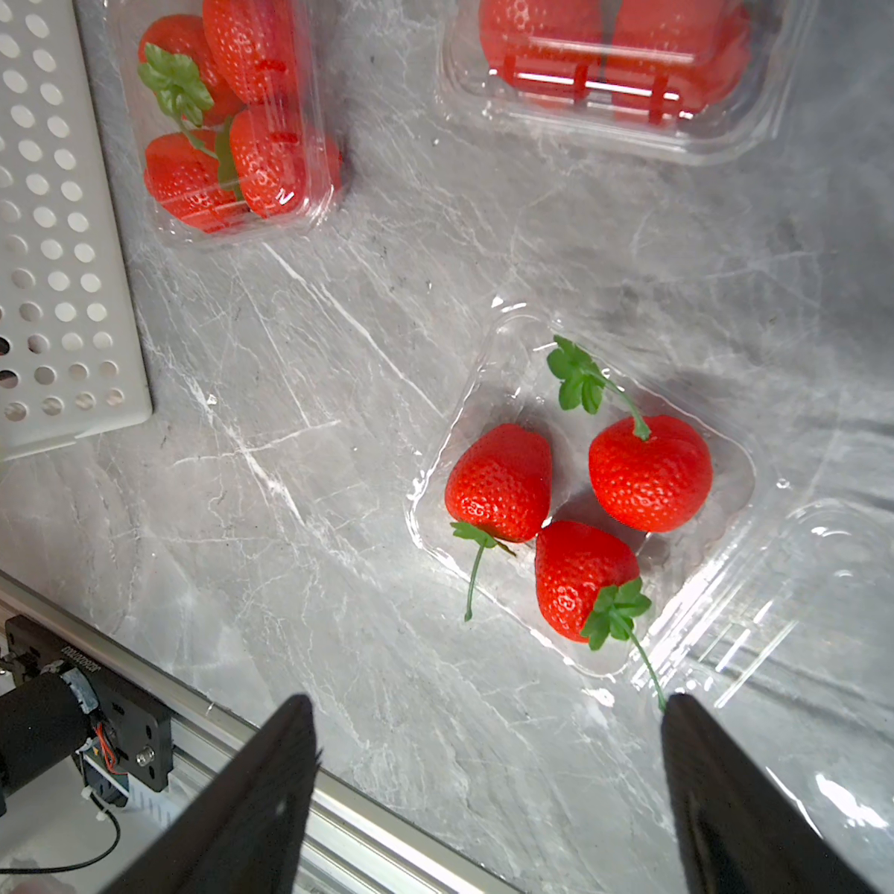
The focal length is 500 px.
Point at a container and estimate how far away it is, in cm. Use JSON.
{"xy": [655, 79], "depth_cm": 13.5}
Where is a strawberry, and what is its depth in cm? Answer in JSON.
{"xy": [501, 476], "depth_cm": 18.4}
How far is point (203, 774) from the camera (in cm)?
36.3
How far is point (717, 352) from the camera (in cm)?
17.4
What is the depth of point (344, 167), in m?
0.220
